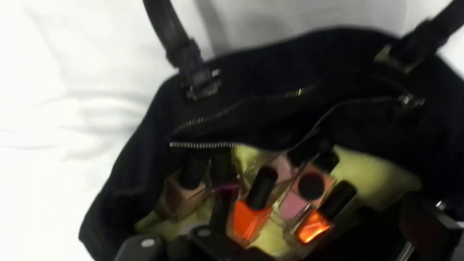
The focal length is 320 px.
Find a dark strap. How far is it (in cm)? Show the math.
Pixel: (423, 41)
Edges: (424, 20), (442, 45)
Span in pixels = √((442 - 424)² + (45 - 20)²) = 31 px
Actual span ≈ 1.8 cm
Distance from the camera = focal length · actual span / span in pixels = 320 · 1.8 / 31 = 18.6 cm
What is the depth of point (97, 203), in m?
0.18
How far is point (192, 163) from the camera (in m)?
0.25
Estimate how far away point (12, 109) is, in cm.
29.6
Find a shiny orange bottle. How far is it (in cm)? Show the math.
Pixel: (250, 214)
Edges: (243, 198), (270, 214)
Span in pixels = √((270 - 243)² + (214 - 198)²) = 31 px
Actual span ≈ 2.8 cm
Distance from the camera = focal length · actual span / span in pixels = 320 · 2.8 / 31 = 28.9 cm
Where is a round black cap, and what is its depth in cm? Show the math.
Pixel: (267, 175)
Edges: (252, 209), (271, 168)
Span in pixels = √((271 - 252)² + (209 - 168)²) = 45 px
Actual span ≈ 3.9 cm
Distance from the camera = focal length · actual span / span in pixels = 320 · 3.9 / 45 = 27.7 cm
